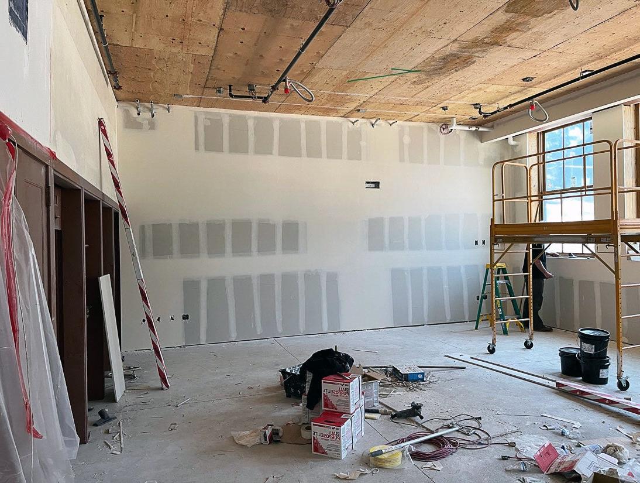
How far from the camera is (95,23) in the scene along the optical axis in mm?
3965

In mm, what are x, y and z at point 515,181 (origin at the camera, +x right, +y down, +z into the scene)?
(3435, -1047, 7914)

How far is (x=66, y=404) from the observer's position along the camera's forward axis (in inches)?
80.5

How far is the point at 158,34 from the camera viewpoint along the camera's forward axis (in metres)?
4.14

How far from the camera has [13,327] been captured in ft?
5.05

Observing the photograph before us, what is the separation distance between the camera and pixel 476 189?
7930 millimetres

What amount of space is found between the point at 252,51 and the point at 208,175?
226 cm

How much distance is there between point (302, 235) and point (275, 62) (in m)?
2.73

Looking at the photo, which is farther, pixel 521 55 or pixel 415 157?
pixel 415 157

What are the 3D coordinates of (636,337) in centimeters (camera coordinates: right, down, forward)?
(407, 123, 580)

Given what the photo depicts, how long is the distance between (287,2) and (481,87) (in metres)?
3.22

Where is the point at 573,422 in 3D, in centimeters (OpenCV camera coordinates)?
(197, 141, 350)

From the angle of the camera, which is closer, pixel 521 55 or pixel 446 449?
pixel 446 449

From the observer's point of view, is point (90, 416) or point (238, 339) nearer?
point (90, 416)

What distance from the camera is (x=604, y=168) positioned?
604cm

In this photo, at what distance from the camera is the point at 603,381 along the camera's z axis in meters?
4.40

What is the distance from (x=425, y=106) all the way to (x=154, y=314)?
4.87 meters

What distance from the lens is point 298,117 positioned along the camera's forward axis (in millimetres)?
6891

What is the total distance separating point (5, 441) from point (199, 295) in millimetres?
5046

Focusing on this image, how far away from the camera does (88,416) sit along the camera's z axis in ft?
12.0

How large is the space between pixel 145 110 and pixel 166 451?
181 inches

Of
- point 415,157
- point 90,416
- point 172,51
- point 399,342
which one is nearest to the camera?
point 90,416

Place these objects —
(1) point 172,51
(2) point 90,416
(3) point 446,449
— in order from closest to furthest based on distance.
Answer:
(3) point 446,449, (2) point 90,416, (1) point 172,51
